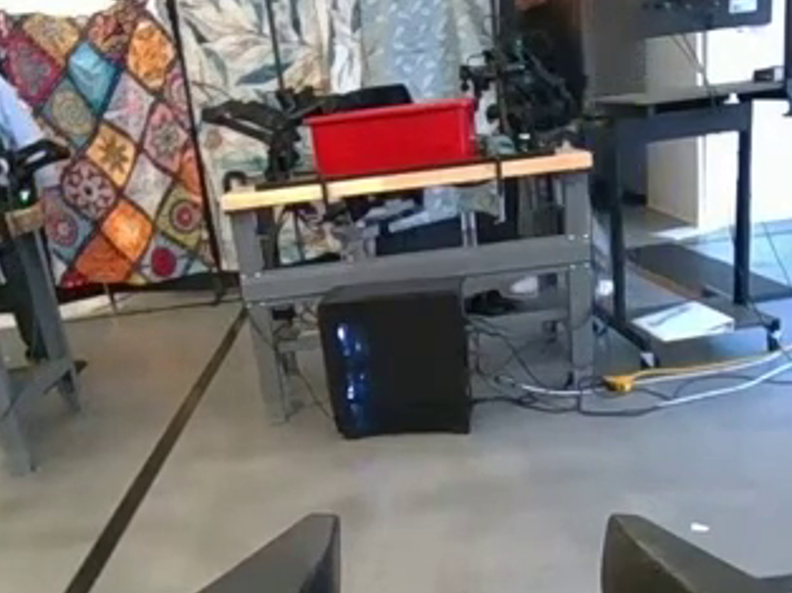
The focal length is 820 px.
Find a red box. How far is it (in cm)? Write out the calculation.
Pixel: (412, 137)
Edge pixels: (314, 148), (472, 129)
Apparent size = √((472 - 314)² + (148 - 129)²) = 159 px
Physical size ≈ 51.9 cm
Depth = focal length · physical size / apparent size = 820 · 51.9 / 159 = 267.7 cm
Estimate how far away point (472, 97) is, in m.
2.711
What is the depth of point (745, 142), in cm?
305.8
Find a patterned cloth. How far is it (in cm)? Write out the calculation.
Pixel: (94, 66)
Edge pixels: (81, 18), (146, 283)
Apparent size = √((146 - 81)² + (283 - 18)²) = 273 px
Physical size ≈ 150.7 cm
Depth = focal length · physical size / apparent size = 820 · 150.7 / 273 = 452.7 cm
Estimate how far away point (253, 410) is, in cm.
315.6
